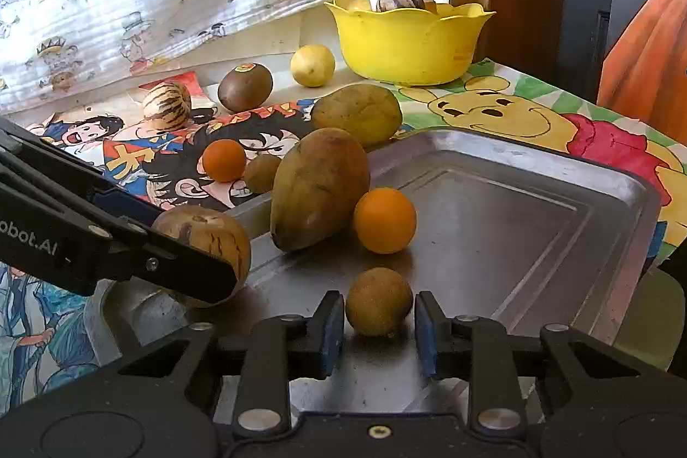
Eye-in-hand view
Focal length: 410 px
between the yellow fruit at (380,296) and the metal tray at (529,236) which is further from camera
the metal tray

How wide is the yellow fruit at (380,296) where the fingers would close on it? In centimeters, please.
2.4 cm

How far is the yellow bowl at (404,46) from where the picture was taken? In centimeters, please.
42.7 cm

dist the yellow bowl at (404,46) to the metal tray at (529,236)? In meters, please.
0.289 m

